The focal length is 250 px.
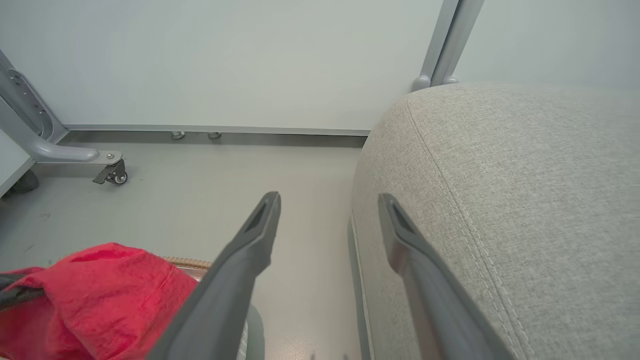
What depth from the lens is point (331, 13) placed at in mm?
480

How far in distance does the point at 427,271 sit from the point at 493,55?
664mm

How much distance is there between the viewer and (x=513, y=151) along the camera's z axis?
0.213 metres

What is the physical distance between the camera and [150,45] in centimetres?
51.4

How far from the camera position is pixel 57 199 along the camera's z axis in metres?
0.581

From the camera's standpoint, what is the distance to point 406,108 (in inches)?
12.27

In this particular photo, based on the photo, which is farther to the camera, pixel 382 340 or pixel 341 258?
pixel 341 258

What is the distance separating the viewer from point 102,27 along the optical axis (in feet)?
1.581

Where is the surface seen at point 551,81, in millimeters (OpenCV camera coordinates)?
(570, -239, 575)

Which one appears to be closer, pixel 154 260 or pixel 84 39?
pixel 154 260

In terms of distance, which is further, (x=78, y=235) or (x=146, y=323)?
(x=78, y=235)

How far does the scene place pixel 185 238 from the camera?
0.526 m

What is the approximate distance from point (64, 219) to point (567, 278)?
84.8 cm

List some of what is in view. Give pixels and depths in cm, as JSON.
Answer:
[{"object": "pale wall", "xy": [225, 60], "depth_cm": 54.1}]

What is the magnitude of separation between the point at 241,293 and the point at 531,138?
27.3 centimetres

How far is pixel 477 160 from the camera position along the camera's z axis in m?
0.217

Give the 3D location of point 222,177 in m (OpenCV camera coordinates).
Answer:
(-0.256, -0.005, 0.649)

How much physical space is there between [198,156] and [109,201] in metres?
0.235
